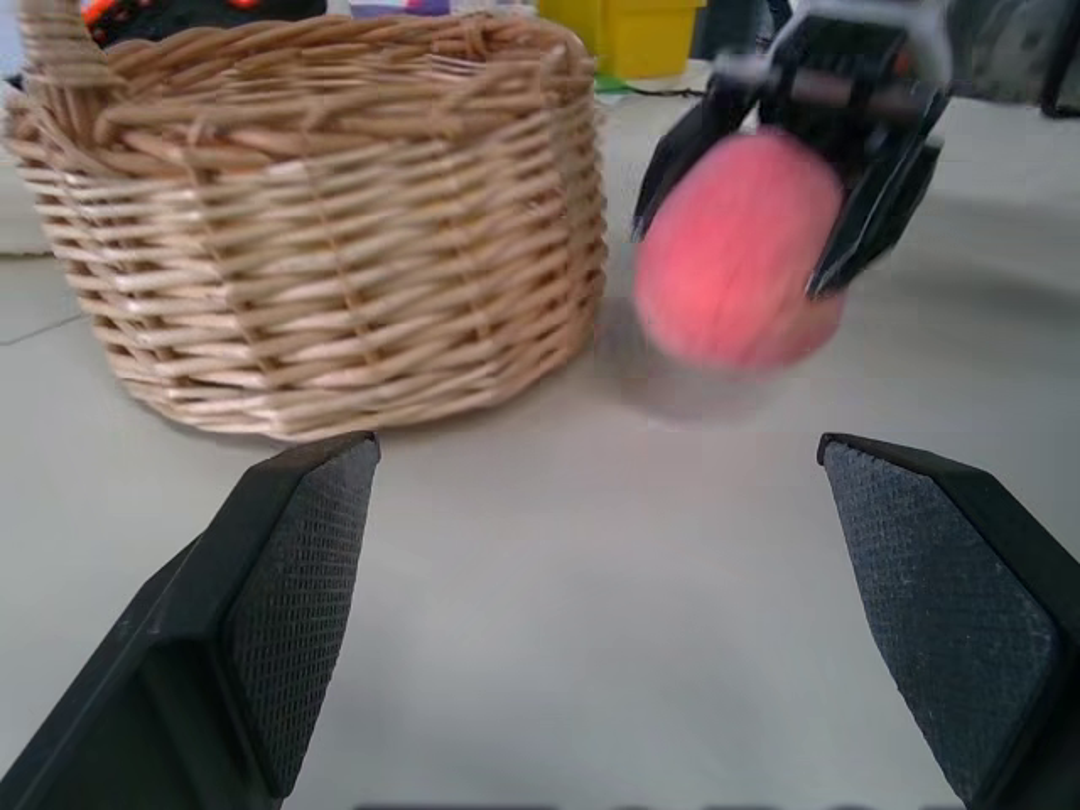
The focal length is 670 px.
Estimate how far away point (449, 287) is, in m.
0.196
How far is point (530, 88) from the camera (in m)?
0.190
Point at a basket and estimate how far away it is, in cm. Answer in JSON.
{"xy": [319, 203], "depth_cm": 17.3}
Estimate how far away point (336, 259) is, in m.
0.180
